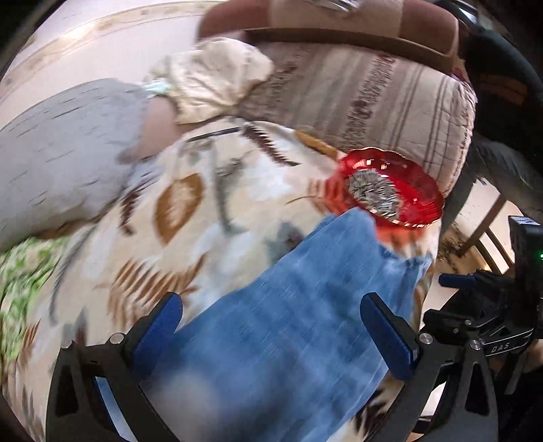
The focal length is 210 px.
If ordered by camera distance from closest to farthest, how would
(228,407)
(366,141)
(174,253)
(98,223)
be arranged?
(228,407) < (174,253) < (98,223) < (366,141)

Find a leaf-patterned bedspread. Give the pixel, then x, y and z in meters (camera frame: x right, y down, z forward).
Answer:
(210, 211), at (-0.098, -0.036, 0.336)

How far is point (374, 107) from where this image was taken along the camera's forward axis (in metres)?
0.366

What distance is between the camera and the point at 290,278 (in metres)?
0.206

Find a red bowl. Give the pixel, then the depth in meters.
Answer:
(394, 190), 0.347 meters

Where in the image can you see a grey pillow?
[64,153]

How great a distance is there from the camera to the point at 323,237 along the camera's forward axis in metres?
0.233

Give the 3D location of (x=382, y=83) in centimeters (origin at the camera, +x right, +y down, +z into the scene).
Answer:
(26.6, -35.5, 34.5)

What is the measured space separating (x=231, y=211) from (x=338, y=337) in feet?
0.800

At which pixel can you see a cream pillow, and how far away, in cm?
[210, 75], 50.3 cm

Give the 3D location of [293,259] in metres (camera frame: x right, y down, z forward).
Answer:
(0.024, 0.028, 0.215)

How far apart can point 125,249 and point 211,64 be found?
594mm

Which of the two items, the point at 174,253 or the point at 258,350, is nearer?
the point at 258,350

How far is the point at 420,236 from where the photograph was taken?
285mm

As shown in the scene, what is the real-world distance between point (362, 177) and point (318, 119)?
0.210 meters

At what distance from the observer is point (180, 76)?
0.481 metres

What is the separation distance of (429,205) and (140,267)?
49.8cm

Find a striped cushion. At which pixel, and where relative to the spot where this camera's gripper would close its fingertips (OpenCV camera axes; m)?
(356,92), offset (0.209, -0.372, 0.254)

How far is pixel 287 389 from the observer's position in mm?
148

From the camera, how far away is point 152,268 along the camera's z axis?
10.52 inches

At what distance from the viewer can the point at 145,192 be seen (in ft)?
1.239
